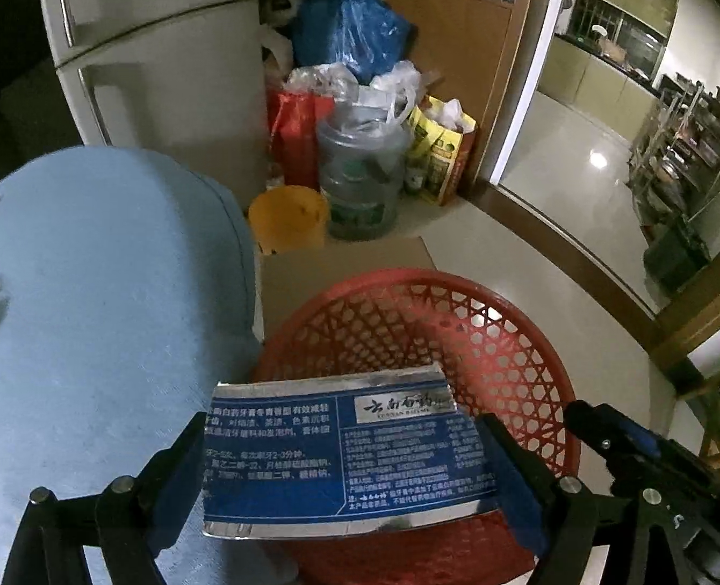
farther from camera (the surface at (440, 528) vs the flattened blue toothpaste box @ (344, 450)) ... the surface at (440, 528)
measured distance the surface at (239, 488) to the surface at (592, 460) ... 1000 mm
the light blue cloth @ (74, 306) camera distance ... 161 mm
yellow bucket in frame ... yes
